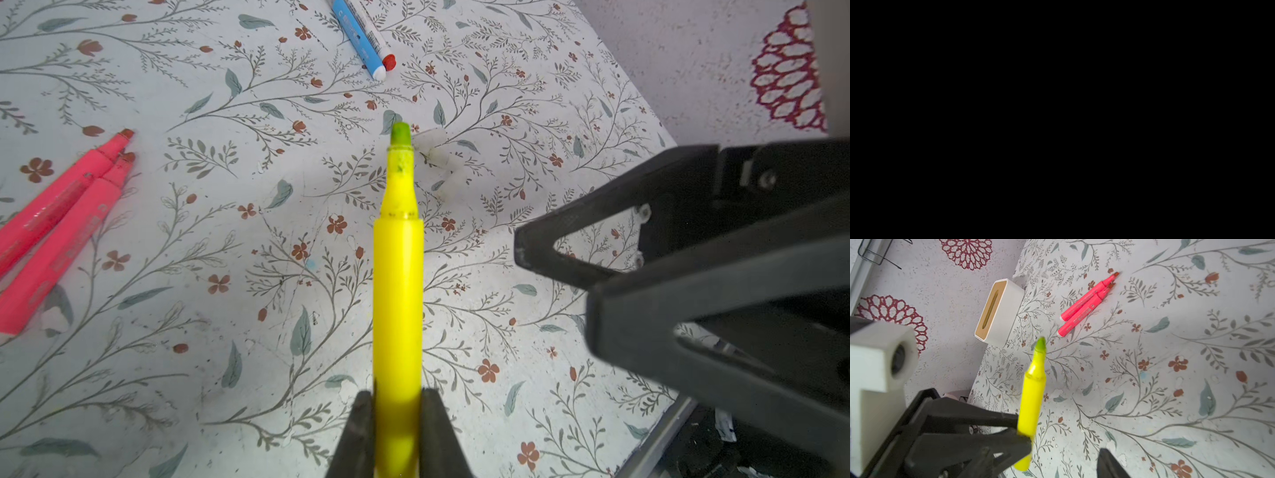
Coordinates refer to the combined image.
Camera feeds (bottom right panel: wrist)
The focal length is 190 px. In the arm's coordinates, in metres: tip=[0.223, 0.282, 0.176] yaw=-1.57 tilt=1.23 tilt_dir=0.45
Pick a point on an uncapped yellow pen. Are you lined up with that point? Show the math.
Uncapped yellow pen: at (1032, 393)
Where the gripper would land if lowered straight down: (1166, 465)
Gap right in the picture ≈ -0.014 m
Gap up in the picture ≈ 0.037 m
Picture right, in the arm's axes = (cos(yaw), sin(yaw)) = (cos(-1.57), sin(-1.57)) = (0.001, -1.000)
Picture up, in the arm's axes = (-sin(yaw), cos(yaw)) = (1.000, 0.001)
Move = gap right × picture right + gap up × picture up = -0.014 × (0.001, -1.000) + 0.037 × (1.000, 0.001) = (0.037, 0.014) m
New position = tip + move = (0.223, 0.282) + (0.037, 0.014) = (0.260, 0.296) m
Distance to move = √(0.037² + 0.014²) = 0.040 m
Lined up (within 0.02 m)? 0.040 ≥ 0.02, so no
